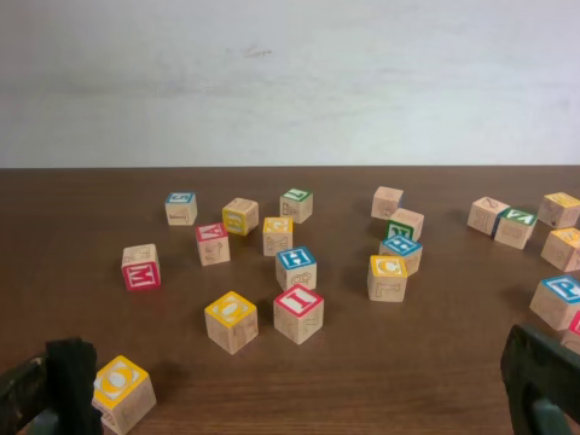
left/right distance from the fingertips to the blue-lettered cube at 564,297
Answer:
right 9.0 inches
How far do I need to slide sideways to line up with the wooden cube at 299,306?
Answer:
right 0.4 inches
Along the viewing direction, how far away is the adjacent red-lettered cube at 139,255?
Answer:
14.8 inches
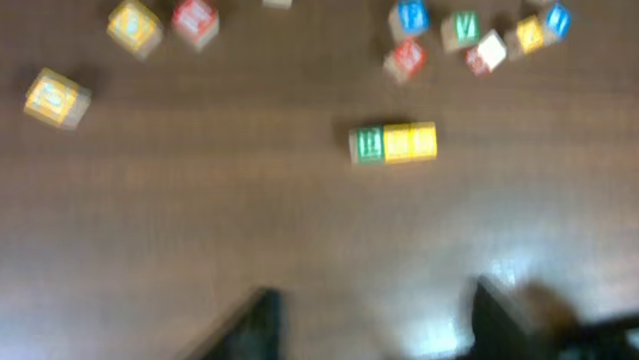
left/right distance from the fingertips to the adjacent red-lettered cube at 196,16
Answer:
left 6.1 inches
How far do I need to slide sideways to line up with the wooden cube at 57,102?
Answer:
left 10.3 inches
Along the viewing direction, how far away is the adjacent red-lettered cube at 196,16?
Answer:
14.2 inches
